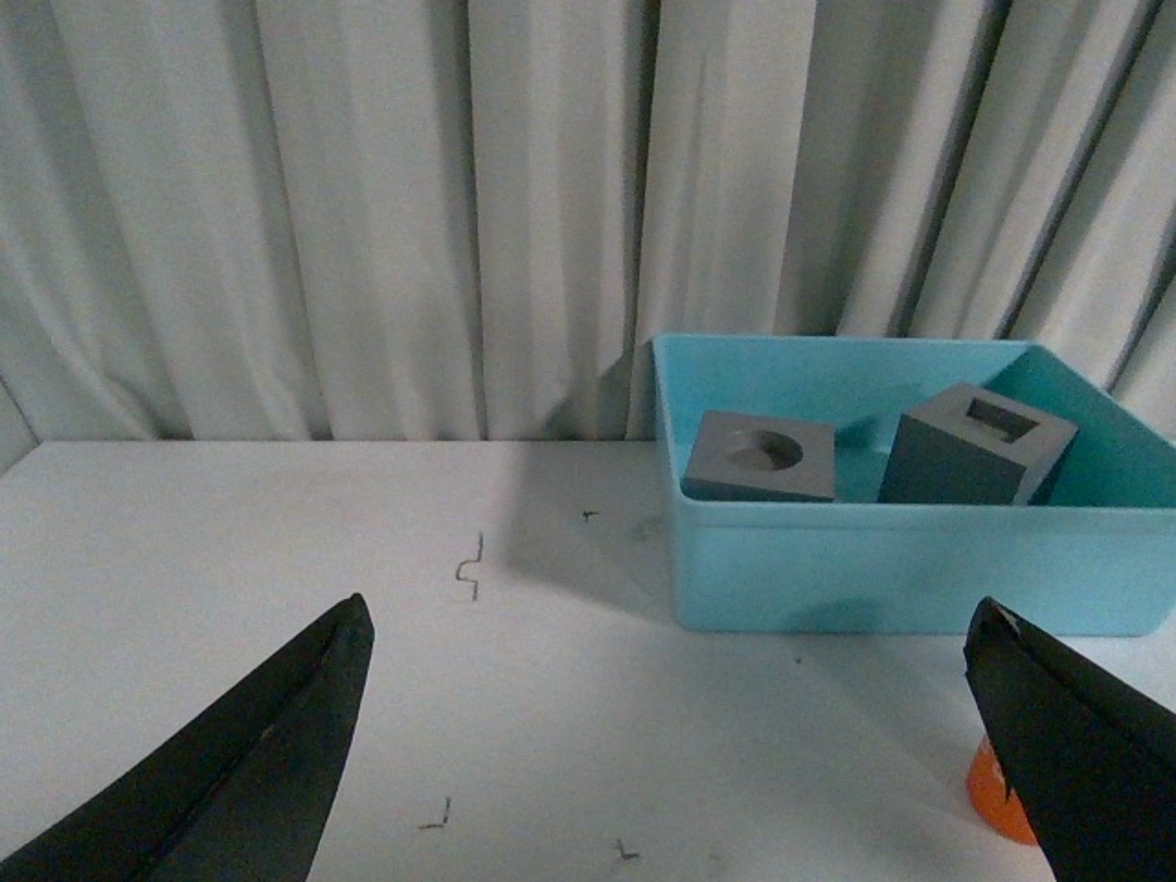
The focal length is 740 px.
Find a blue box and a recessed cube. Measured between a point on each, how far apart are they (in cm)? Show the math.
Blue box: pixel (871, 565), depth ≈ 41.8 cm
Recessed cube: pixel (748, 458), depth ≈ 48.5 cm
Offset across the image ≈ 8.2 cm
Depth offset = 48.5 − 41.8 = 6.7 cm
Distance = √(offset across the image² + depth offset²) = √(8.2² + 6.7²) = 10.6 cm
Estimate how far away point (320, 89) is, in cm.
47.1
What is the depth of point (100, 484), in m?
0.58
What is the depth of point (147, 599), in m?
0.48
